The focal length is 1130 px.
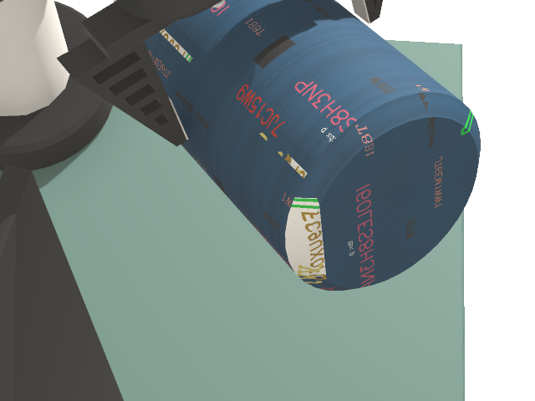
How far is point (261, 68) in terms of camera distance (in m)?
0.394

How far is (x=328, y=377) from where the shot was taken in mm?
768

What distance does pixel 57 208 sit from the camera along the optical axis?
827 mm

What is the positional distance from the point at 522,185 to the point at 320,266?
1.523 meters

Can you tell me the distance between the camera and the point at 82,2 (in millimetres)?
2028

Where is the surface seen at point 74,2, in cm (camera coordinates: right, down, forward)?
(-34.5, -35.4, 202.9)

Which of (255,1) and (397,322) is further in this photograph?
(397,322)

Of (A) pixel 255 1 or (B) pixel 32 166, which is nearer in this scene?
(A) pixel 255 1

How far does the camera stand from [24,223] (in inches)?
13.13

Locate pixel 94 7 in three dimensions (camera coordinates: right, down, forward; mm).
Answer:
(-310, -345, 2023)

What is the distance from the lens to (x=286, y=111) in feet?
1.246

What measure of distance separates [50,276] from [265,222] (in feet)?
0.246

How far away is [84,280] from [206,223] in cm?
9.6

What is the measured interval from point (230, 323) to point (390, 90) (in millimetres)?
436

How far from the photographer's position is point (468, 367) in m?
1.717

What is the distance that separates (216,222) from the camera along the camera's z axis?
2.693ft

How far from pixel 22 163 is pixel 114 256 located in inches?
3.88

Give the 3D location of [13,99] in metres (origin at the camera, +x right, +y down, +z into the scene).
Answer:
(-0.180, -0.071, 0.803)

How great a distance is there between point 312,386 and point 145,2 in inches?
17.73

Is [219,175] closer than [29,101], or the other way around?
[219,175]

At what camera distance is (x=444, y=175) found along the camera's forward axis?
0.397 m
